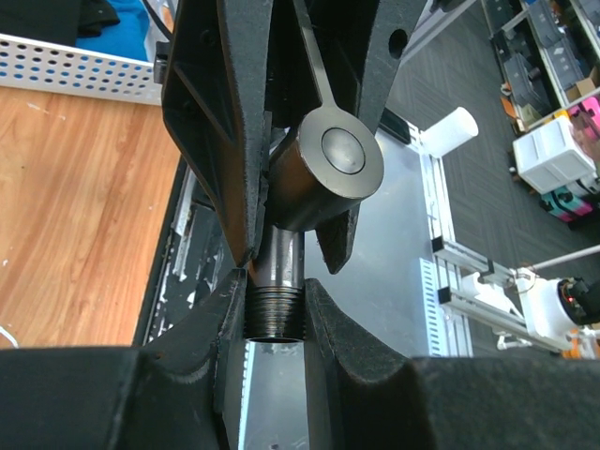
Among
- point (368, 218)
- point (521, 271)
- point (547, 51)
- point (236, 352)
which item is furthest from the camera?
point (547, 51)

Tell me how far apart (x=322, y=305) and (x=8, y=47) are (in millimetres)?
455

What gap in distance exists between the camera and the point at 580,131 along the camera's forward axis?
12.095 ft

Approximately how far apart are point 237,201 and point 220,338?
0.182 ft

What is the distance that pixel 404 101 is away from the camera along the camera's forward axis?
9.973 ft

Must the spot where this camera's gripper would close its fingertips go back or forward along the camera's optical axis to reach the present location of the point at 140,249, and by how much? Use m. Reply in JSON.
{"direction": "forward", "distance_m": 0.311}

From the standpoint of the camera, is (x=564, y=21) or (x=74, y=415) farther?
(x=564, y=21)

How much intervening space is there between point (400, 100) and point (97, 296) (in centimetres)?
293.0

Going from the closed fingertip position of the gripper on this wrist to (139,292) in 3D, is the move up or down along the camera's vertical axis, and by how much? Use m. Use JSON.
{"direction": "down", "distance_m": 0.056}

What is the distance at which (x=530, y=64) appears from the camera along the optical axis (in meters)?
4.647

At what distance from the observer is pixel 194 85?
0.143 metres

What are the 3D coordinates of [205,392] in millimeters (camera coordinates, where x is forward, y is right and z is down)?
(63, -15, 27)

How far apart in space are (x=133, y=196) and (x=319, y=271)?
28.9 cm

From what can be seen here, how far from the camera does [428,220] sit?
2.839 ft

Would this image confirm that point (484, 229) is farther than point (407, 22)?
Yes

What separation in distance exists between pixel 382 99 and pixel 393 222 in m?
0.663

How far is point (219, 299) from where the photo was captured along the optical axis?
0.355ft

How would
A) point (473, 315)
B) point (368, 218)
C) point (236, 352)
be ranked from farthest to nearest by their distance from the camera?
point (473, 315) > point (368, 218) > point (236, 352)

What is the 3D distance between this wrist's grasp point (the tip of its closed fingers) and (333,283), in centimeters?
48.6

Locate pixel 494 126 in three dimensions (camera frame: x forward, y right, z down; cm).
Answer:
(400.6, 187.2, -95.5)

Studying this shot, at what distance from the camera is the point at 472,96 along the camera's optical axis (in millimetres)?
3969

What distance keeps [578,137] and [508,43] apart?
5.858 feet

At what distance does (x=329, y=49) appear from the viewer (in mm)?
154

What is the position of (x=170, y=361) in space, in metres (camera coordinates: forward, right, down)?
(0.067, -0.022, 0.023)

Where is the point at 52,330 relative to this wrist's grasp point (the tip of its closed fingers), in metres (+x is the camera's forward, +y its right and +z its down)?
(0.226, -0.230, 0.082)

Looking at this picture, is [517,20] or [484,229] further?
[517,20]

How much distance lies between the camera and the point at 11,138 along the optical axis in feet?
1.379
